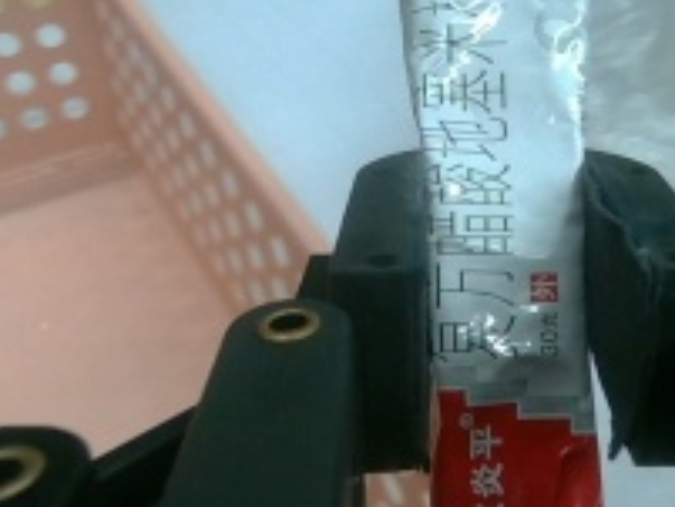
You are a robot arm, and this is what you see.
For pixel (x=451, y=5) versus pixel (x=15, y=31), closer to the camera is pixel (x=451, y=5).
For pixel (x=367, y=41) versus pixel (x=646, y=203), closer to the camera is pixel (x=646, y=203).
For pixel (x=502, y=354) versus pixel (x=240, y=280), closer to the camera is pixel (x=502, y=354).
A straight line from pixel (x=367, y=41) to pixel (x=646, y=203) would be 32cm long.
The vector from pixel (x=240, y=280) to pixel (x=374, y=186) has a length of 15cm.
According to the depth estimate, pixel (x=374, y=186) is 10cm from the camera.
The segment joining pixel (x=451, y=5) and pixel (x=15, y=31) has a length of 23cm.
